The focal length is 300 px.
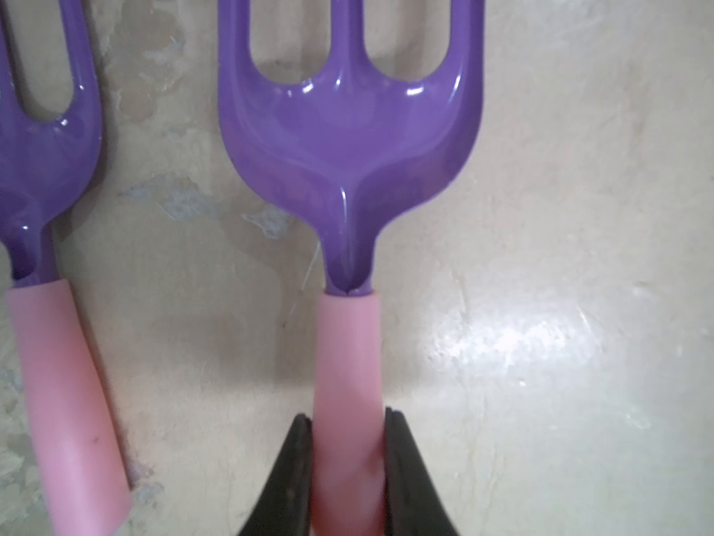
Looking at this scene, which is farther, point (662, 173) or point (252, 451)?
point (252, 451)

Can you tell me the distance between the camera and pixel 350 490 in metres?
0.076

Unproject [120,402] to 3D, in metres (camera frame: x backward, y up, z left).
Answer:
(-0.130, -0.055, 0.104)

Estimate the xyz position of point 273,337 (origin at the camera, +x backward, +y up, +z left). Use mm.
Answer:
(-120, -26, 34)

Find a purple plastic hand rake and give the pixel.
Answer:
(350, 140)

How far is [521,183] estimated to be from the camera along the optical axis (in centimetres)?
10.4

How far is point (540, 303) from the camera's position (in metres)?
0.113

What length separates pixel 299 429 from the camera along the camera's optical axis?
0.086 m

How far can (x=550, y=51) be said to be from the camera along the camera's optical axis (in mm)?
96

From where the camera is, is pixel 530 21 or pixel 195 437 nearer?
pixel 530 21

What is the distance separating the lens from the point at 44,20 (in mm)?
100

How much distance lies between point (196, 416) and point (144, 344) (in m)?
0.036

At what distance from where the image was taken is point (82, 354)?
0.384 ft

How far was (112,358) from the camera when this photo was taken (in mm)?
126

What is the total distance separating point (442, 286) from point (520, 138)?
0.054 metres

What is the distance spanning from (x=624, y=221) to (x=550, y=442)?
8.4 cm

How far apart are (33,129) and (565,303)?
0.201 m
